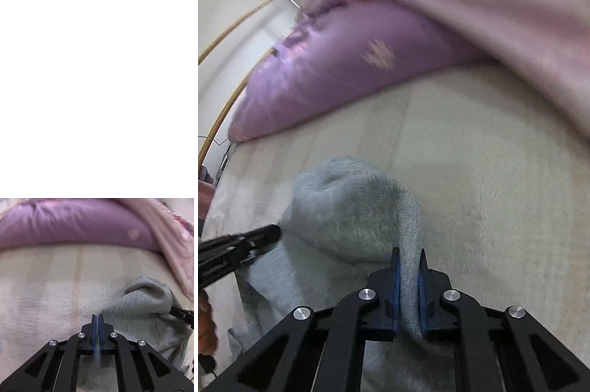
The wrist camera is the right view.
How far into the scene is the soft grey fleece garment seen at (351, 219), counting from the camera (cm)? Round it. approx. 14 cm
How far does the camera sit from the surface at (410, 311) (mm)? approx. 90 mm
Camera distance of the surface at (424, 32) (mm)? approx. 174 mm
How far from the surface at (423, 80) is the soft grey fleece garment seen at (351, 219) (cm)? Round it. approx. 18 cm
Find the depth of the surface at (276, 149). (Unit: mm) approx. 358 mm
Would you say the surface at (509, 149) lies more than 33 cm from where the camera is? no
